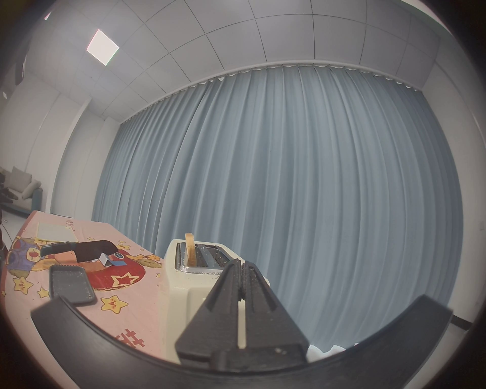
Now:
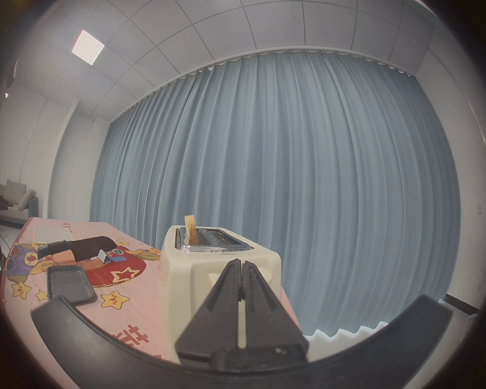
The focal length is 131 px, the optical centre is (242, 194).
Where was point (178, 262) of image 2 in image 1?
[176, 285]
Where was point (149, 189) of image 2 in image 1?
[154, 194]
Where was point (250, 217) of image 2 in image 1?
[251, 230]
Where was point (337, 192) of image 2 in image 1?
[339, 210]
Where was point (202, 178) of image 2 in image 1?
[206, 188]
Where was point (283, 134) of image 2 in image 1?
[288, 149]
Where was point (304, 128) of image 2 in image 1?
[309, 144]
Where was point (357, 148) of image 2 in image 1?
[362, 166]
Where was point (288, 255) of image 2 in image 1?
[287, 269]
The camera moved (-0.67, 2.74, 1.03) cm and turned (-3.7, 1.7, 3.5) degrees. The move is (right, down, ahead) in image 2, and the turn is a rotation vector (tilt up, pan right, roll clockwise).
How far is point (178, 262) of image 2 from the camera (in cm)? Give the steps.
In image 1: (176, 285)
Lens distortion: too large to triangulate
Estimated depth ≈ 9.2 cm
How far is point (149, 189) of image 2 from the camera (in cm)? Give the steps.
In image 1: (154, 194)
Lens distortion: too large to triangulate
Estimated depth ≈ 123.9 cm
